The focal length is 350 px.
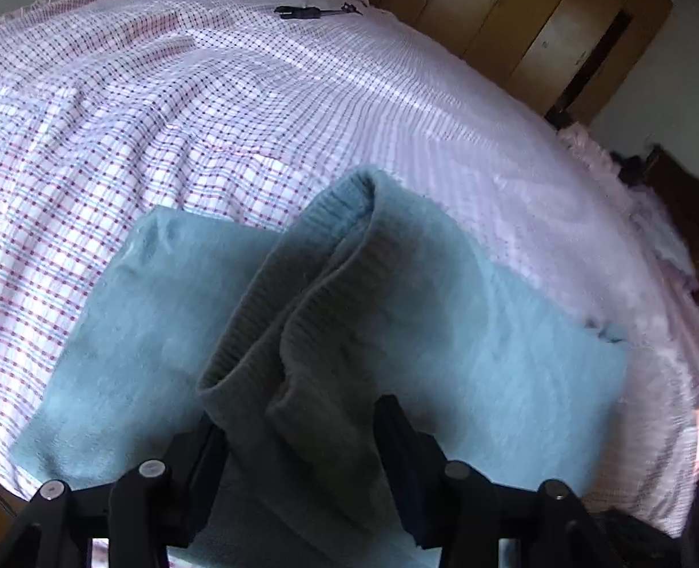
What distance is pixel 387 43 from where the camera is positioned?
0.592 m

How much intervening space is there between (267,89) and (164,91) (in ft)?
0.272

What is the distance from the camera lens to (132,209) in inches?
5.68

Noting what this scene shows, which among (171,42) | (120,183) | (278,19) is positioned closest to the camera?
(120,183)

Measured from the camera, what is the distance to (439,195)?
0.248 metres

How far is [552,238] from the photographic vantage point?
33.1 centimetres

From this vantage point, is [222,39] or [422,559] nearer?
[422,559]

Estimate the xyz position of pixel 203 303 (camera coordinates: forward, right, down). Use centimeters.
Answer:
(13.5, -6.0, 0.7)

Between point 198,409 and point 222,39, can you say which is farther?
point 222,39

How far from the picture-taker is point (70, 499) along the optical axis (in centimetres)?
4.9

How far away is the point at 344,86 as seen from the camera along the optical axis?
31.4 cm

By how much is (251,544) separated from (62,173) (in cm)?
18.3

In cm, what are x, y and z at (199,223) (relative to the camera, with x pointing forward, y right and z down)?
(15.3, -7.0, -3.0)

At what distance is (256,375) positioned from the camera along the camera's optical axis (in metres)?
0.104

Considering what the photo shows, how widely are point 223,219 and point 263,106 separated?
10.8 centimetres

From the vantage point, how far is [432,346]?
14.7 centimetres

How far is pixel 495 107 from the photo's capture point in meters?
0.677

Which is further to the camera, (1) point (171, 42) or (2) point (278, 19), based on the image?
(2) point (278, 19)

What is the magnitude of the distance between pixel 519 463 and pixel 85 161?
0.915 feet

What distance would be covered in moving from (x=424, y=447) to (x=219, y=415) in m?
0.059

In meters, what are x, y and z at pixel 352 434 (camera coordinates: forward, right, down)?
(0.108, 0.002, 0.049)

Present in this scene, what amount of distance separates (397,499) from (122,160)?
0.615 feet

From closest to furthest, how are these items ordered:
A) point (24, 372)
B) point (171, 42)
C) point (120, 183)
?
point (24, 372)
point (120, 183)
point (171, 42)
